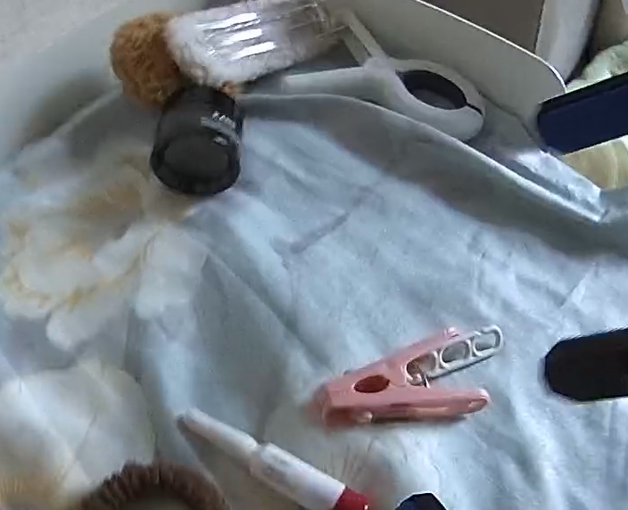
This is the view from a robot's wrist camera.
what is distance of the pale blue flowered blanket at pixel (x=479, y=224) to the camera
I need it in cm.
About 25.9 cm.

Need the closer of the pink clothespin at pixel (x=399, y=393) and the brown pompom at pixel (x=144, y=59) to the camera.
The pink clothespin.

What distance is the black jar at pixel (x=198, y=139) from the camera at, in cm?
About 23.3 cm.

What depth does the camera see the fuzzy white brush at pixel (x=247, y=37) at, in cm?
About 26.1 cm.

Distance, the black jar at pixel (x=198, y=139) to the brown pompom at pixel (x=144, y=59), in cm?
About 5.4 cm.

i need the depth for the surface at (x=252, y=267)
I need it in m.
About 0.236 m.

